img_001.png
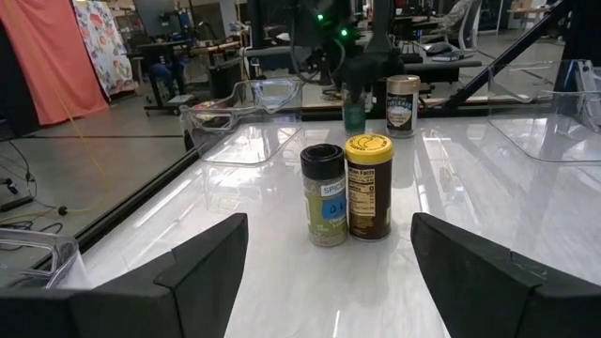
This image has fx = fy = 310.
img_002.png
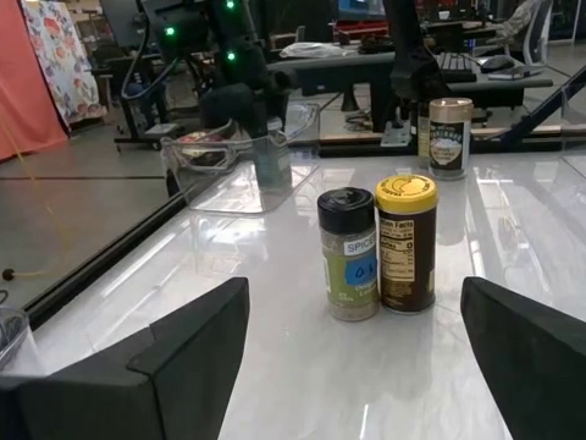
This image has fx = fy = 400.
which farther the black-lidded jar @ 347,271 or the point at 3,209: the point at 3,209
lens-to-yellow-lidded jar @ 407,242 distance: 0.30 m
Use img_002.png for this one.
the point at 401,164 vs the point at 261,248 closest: the point at 261,248
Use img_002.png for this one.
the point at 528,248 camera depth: 0.39 m
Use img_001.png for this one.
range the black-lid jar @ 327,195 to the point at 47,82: 5.20 m
